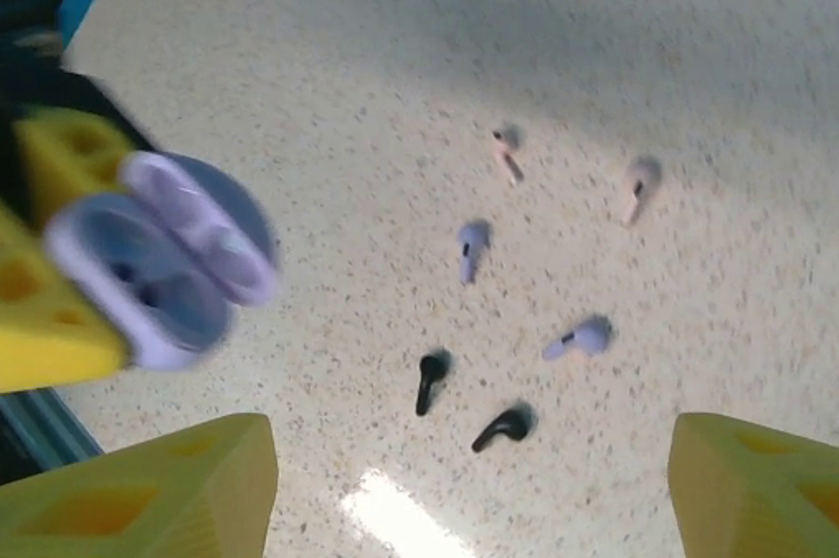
Looking at this photo, which direction (right or left) should the gripper shift to avoid the lavender earbud at 588,337?
Left
Is the black earbud at 512,421 hovering to the left of the claw?
No
Within the camera frame, is the black earbud at 512,421 situated up or down from the lavender earbud at 588,337?
Down
